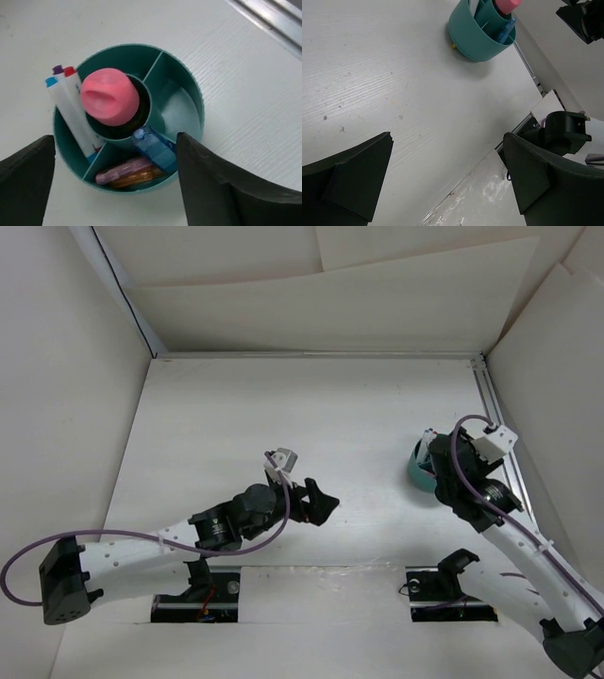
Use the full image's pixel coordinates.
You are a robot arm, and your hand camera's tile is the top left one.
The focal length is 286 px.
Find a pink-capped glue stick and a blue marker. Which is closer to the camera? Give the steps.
Pink-capped glue stick: at (108, 96), depth ≈ 21.2 cm
Blue marker: at (155, 146), depth ≈ 23.8 cm
Compare the depths: 21.2 < 23.8
Answer: pink-capped glue stick
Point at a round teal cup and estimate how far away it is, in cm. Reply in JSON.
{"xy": [185, 111], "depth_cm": 33.1}
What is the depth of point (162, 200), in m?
0.329
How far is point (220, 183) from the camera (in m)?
0.082
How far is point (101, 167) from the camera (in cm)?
28.3
